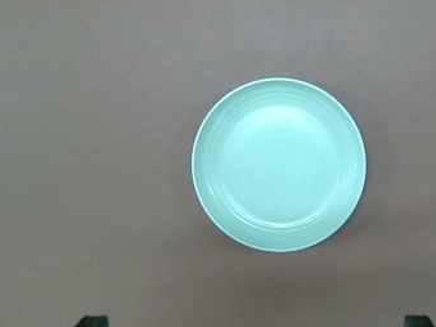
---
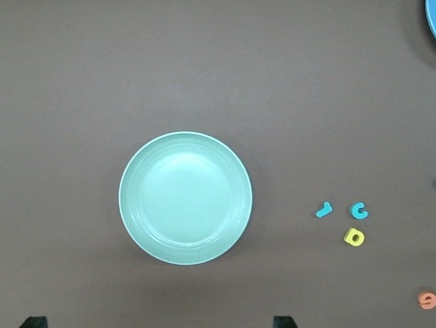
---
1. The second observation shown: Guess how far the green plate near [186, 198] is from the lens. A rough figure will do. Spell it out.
Fifty-eight centimetres
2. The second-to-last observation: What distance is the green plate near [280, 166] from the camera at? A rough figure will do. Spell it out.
Fifty-eight centimetres
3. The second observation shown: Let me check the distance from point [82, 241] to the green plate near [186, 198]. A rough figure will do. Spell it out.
Eighteen centimetres
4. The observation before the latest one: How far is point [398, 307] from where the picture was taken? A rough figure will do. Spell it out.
Fifty-eight centimetres
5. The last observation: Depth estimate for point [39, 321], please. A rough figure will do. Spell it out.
Thirteen centimetres
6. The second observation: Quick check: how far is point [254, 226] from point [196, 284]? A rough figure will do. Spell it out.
Thirteen centimetres
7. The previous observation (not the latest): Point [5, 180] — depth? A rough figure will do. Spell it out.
Sixty-four centimetres
